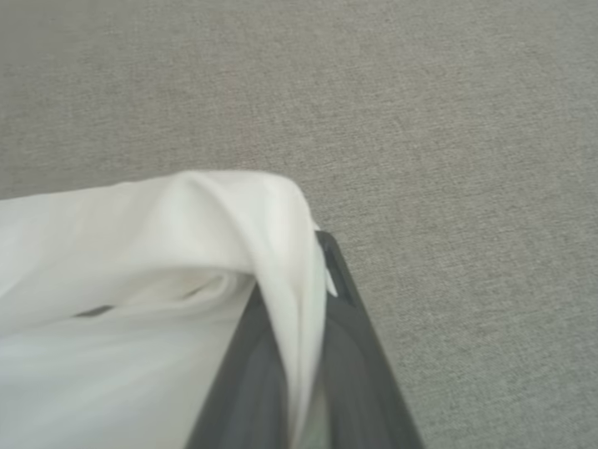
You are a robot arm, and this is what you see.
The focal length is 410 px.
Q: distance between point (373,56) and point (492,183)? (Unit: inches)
3 in
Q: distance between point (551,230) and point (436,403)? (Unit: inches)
3 in
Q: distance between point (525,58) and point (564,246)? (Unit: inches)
4 in
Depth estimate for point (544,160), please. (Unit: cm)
18 cm
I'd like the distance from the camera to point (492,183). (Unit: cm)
18 cm
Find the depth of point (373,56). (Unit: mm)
208 mm
